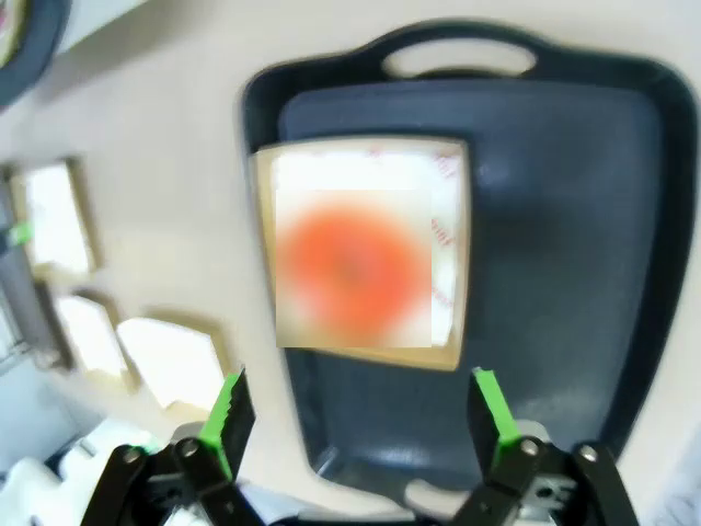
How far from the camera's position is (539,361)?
0.266 m

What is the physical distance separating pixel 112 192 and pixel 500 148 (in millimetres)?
367

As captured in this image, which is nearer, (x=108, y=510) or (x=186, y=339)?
(x=108, y=510)

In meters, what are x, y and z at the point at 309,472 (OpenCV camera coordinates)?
(-0.051, 0.237, 0.430)

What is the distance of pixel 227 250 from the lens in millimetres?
331

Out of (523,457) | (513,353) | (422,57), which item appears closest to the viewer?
(523,457)

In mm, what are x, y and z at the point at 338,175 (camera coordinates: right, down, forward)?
(-8, -60, 239)

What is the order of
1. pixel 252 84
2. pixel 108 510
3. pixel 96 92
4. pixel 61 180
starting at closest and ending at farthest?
pixel 108 510 → pixel 252 84 → pixel 96 92 → pixel 61 180

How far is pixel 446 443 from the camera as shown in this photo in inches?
12.94

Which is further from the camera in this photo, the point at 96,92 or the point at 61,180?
the point at 61,180

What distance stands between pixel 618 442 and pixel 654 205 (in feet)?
0.602

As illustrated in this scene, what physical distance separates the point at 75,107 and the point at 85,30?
0.088 meters

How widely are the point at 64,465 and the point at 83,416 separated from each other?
3.066 m

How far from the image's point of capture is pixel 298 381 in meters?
0.337

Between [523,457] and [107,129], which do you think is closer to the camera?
[523,457]

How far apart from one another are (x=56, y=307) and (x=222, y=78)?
506mm

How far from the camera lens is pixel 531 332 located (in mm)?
259

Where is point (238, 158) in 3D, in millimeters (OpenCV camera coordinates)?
(-88, -89, 290)

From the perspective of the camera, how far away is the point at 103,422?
31.12 inches

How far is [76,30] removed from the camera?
29.3 cm

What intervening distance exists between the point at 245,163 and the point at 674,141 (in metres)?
0.296

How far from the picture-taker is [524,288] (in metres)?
0.249

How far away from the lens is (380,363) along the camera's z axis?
0.315 metres
